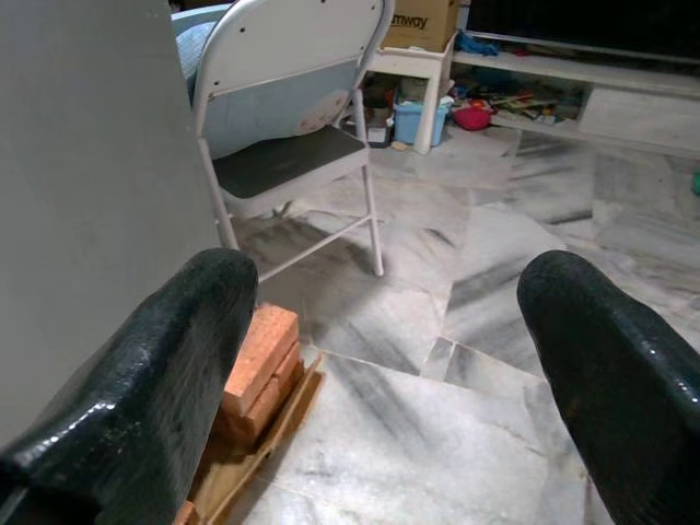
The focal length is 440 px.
white folding metal chair pixel	<295, 120>
range to pixel <291, 147> (centimeters)	96.2
distance from camera to pixel <291, 47> (centimeters)	73.8
